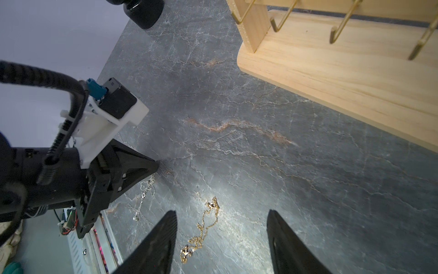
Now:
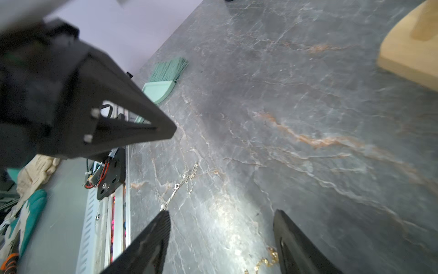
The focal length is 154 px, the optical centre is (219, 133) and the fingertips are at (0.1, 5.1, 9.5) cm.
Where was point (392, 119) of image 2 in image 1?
[250, 102]
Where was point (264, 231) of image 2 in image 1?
[203, 195]
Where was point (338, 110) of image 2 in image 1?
[226, 104]
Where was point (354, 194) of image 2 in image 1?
[239, 152]
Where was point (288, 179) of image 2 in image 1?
[209, 158]
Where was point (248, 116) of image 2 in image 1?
[179, 124]
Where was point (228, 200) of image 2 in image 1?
[179, 187]
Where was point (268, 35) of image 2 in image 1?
[180, 58]
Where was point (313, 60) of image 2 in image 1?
[209, 73]
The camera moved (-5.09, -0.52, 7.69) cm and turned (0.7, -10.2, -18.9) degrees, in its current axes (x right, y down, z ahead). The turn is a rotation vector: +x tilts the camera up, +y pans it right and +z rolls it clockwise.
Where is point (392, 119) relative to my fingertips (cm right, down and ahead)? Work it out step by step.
Same point in image 1: (250, 102)
Lens distortion: small
Without the rotation = (250, 102) rotated by (-0.7, 10.2, 18.9) degrees = (288, 119)
Disparity in x = 288 - 392 = -104 px
Pixels from centre = 288 - 219 = 69 px
Depth = (focal length · move right - pixels from centre · move ahead) / disparity = (154 · (-5.09) - 69 · 7.69) / (-104) = (-783.86 - 530.61) / (-104) = -1314.47 / (-104) = 12.6 cm
Right of the camera ≈ 14.2 cm
Down from the camera ≈ -1.0 cm
From the fingertips = (right, down, depth) - fingertips = (14.2, -1.0, 12.6) - (0.1, 5.1, 9.5) = (14.1, -6.1, 3.1) cm
Between the fingers? no
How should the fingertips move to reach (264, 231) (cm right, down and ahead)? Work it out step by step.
Same point in image 1: (203, 195)
Lens distortion: small
Without the rotation = (203, 195) rotated by (-0.7, 10.2, 18.9) degrees = (211, 192)
Disparity in x = 211 - 264 = -53 px
Pixels from centre = 211 - 219 = -8 px
Depth = (focal length · move right - pixels from centre · move ahead) / disparity = (154 · (-5.09) - (-8) · 7.69) / (-53) = (-783.86 - (-61.52)) / (-53) = -722.34 / (-53) = 13.6 cm
Right of the camera ≈ 3.9 cm
Down from the camera ≈ 8.1 cm
From the fingertips = (right, down, depth) - fingertips = (3.9, 8.1, 13.6) - (0.1, 5.1, 9.5) = (3.8, 3.0, 4.1) cm
Between the fingers? no
